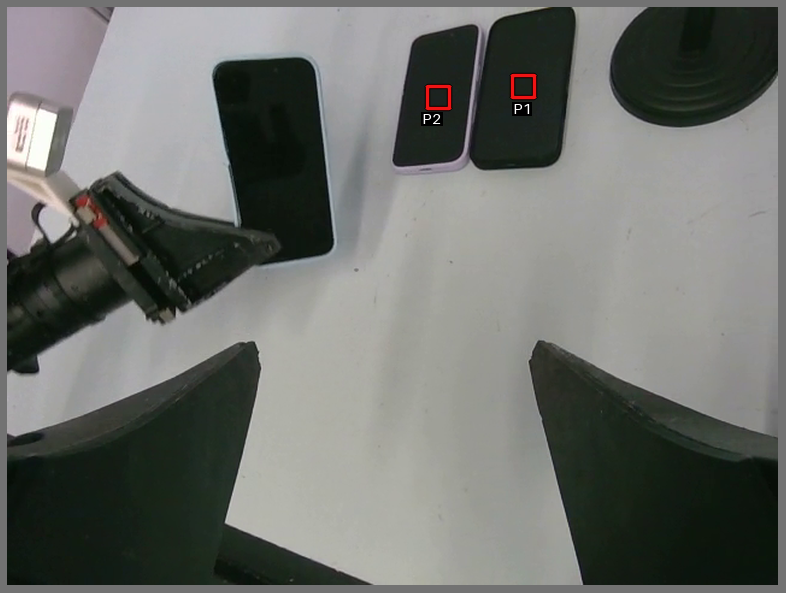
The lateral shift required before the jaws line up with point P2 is 39 mm to the right.
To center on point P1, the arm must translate right.
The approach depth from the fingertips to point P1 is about 313 mm.
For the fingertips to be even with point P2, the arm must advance 337 mm.
